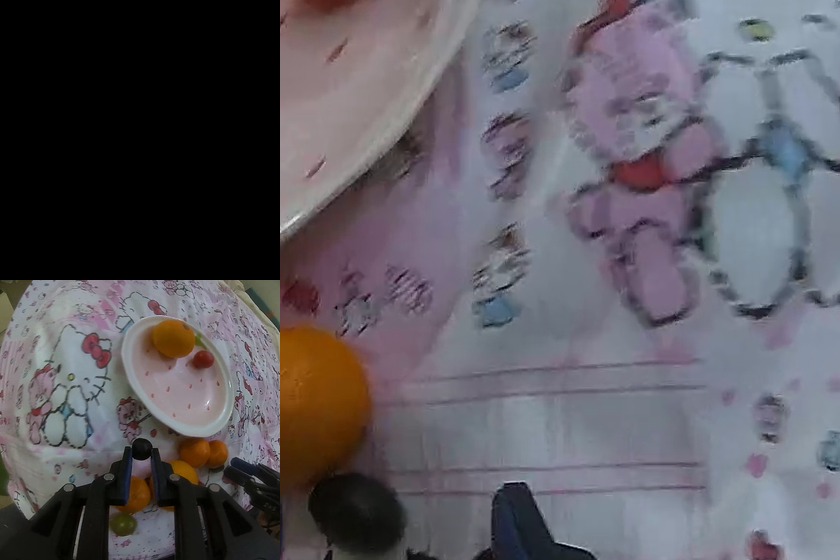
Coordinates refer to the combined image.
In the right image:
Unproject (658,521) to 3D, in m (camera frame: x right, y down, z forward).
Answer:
(0.025, 0.053, 0.128)

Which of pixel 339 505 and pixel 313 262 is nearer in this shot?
pixel 339 505

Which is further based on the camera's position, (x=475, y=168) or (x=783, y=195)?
(x=475, y=168)

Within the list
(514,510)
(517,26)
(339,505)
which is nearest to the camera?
(514,510)

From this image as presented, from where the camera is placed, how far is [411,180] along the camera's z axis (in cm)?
16.3

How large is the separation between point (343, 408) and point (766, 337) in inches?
3.96

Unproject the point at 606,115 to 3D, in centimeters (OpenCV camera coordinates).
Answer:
(1.3, -3.9, 14.1)

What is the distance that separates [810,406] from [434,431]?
0.092m

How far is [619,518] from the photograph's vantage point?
0.426 ft

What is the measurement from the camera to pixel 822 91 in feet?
0.450

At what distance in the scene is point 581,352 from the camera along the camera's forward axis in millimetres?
138

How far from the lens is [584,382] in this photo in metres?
0.137

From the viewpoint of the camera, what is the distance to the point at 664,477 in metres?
0.131

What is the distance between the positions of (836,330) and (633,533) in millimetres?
68

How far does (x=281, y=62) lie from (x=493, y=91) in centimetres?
8.5

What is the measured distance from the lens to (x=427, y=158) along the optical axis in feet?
0.538

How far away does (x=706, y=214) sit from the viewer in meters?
0.137
